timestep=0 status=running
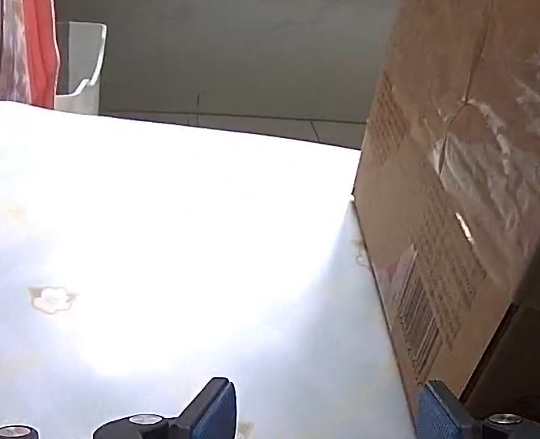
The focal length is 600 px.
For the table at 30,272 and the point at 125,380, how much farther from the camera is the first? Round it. 5 cm
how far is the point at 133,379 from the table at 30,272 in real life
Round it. 9 cm
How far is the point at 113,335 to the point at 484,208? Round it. 18 cm
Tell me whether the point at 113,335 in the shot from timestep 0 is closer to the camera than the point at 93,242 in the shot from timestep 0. yes
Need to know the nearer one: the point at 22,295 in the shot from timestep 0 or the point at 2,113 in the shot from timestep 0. the point at 22,295 in the shot from timestep 0
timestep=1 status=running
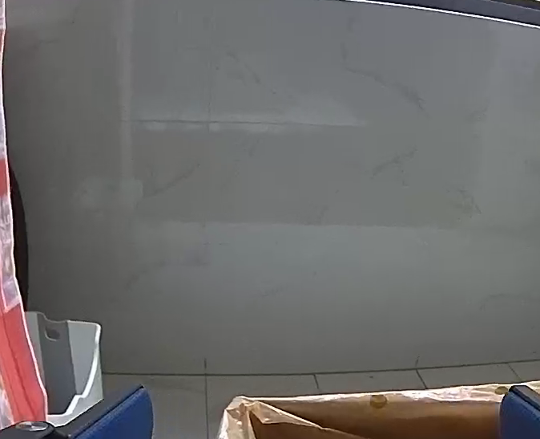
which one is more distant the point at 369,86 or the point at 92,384 the point at 369,86
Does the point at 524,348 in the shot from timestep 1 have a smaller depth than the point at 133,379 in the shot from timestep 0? no
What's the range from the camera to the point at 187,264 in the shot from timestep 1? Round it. 148 cm
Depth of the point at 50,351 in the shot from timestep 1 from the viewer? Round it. 111 cm
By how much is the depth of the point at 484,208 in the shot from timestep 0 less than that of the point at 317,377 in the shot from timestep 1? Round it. 141 cm
